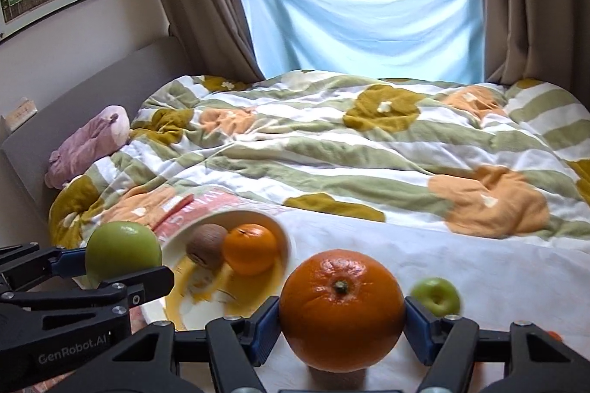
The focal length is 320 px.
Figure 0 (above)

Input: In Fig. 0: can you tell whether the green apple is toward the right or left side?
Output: Right.
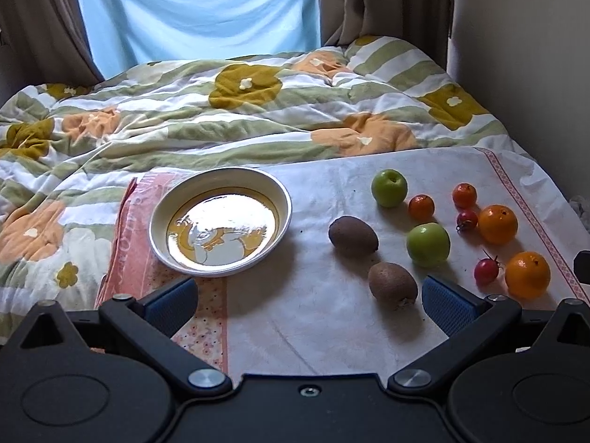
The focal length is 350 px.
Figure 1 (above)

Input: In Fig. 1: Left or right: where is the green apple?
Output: Right.
